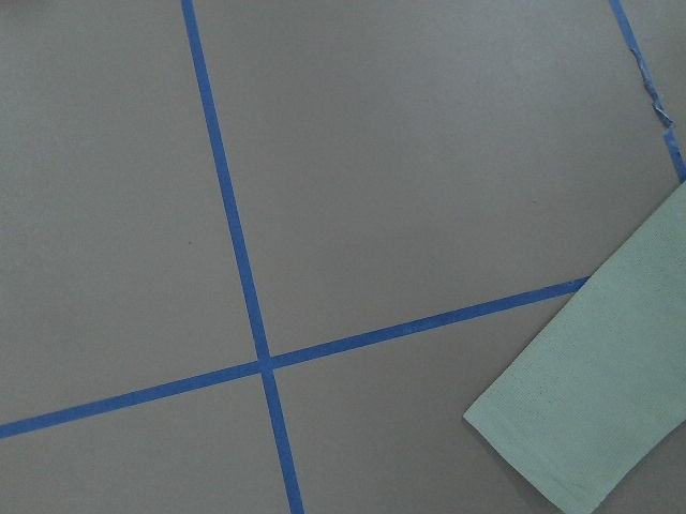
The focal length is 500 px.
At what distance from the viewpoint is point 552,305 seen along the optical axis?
422mm

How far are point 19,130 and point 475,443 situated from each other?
461mm

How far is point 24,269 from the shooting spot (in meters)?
0.40

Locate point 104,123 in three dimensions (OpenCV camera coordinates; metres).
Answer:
(-0.206, -0.118, 0.429)

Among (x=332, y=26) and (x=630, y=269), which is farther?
(x=332, y=26)

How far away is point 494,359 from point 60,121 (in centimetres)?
41.9

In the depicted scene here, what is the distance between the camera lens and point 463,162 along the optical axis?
1.446 feet

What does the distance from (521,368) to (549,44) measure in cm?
30.2

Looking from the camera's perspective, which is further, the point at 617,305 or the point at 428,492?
the point at 617,305

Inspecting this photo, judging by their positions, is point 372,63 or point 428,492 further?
point 372,63

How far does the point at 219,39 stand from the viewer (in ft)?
1.48

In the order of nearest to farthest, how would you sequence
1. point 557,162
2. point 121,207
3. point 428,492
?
point 428,492 → point 121,207 → point 557,162

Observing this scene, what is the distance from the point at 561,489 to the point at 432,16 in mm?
423

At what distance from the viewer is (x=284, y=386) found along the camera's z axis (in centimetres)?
39.7

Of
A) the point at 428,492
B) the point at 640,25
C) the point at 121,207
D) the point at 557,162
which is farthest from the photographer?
the point at 640,25

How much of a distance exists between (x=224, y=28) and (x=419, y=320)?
0.32 meters

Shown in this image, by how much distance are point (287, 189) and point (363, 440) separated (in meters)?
0.22

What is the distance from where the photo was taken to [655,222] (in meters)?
0.44

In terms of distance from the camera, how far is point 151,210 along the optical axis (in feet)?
1.37

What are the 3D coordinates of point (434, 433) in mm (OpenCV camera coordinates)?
(72, 138, 397)

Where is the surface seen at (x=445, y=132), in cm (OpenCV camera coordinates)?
(9.1, -11.4, 44.5)

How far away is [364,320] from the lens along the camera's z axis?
0.41 meters

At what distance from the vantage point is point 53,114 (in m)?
0.43
